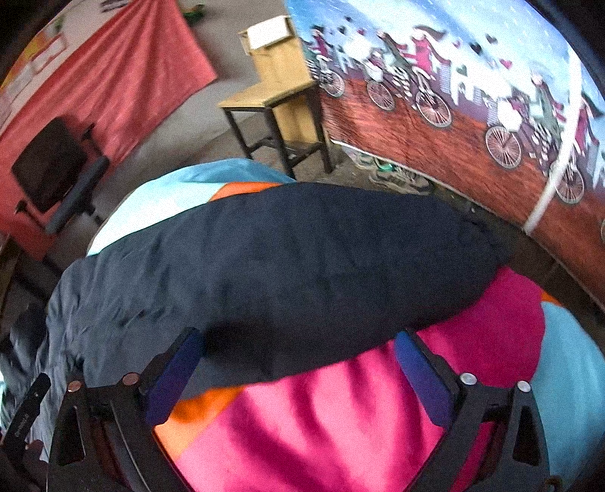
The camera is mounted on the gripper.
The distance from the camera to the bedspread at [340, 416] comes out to eleven centimetres.
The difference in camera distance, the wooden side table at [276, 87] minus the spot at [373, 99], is twelve centimetres.
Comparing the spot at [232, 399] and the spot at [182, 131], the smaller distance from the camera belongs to the spot at [232, 399].
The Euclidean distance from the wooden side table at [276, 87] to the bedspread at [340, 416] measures ninety-four centimetres.
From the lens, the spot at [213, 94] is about one hundred thirty-three centimetres away.
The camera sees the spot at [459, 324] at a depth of thirteen centimetres.
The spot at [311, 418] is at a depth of eleven centimetres.
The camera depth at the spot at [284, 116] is ninety-eight centimetres.
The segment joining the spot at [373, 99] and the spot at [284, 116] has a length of fifty-five centimetres.
